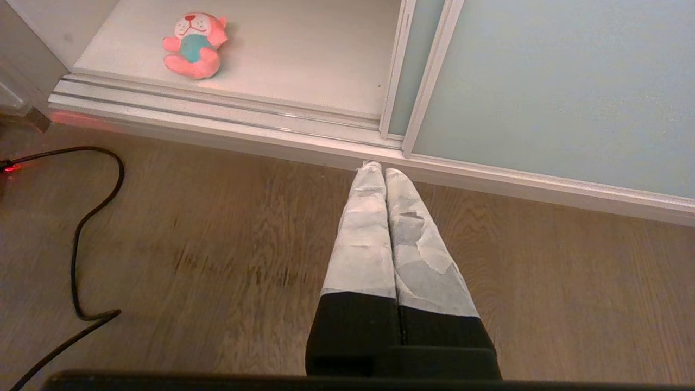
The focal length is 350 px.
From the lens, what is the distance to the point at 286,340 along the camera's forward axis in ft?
2.069

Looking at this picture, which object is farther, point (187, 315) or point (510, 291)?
point (510, 291)

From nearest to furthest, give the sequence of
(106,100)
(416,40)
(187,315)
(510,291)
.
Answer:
(416,40)
(187,315)
(510,291)
(106,100)

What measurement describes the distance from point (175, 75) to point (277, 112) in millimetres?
255

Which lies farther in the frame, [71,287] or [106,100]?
[106,100]

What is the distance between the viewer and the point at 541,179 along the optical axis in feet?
2.345

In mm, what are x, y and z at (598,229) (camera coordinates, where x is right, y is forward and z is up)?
(552, 765, -76)

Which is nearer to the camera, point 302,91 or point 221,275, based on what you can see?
point 221,275

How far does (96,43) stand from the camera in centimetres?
81.6

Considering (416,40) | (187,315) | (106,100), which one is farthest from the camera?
(106,100)

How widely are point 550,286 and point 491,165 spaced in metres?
0.274

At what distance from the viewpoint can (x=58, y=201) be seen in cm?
72.5

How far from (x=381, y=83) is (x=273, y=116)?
255mm

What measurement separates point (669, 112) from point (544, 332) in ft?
1.408

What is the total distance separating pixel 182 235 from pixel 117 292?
6.02 inches

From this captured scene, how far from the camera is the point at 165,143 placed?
31.37 inches

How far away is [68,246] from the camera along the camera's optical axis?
0.685m

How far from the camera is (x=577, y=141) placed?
0.611 m

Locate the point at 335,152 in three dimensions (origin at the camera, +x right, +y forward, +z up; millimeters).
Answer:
(-29, 748, 92)

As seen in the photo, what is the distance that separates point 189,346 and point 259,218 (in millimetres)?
267

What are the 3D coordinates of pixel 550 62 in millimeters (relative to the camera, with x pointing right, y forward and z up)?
(281, 482, 186)

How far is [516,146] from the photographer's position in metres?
0.645

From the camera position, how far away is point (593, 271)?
2.376 feet
